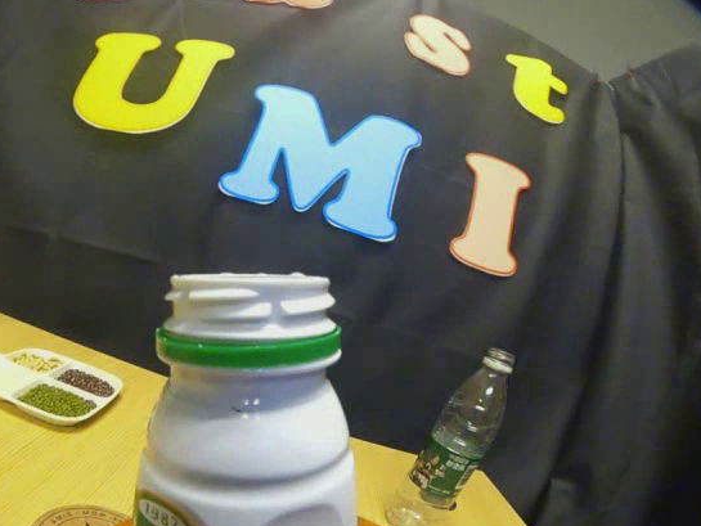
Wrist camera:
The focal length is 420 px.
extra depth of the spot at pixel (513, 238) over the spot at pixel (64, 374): 0.46 m.
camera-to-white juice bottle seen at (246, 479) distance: 0.07 m.
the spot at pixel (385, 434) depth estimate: 0.78 m.
